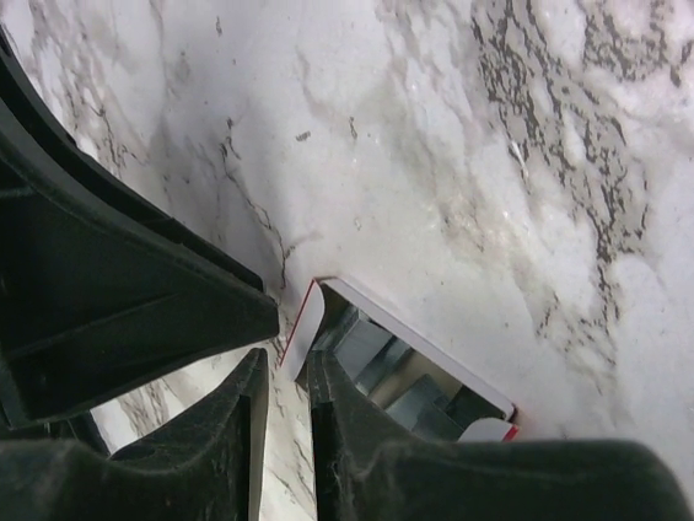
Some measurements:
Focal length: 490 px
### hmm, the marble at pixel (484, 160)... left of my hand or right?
right

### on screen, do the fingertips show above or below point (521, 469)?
above

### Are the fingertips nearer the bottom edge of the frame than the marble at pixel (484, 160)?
yes

